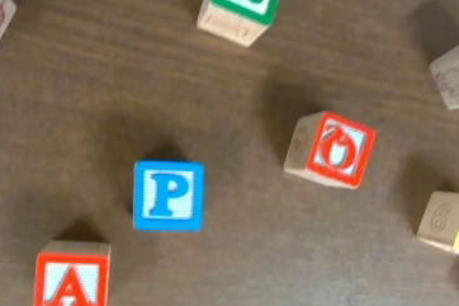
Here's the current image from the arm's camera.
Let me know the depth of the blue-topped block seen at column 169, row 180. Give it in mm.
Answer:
Maybe 185 millimeters.
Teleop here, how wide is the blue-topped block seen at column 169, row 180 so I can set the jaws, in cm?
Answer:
I'd put it at 3.1 centimeters.
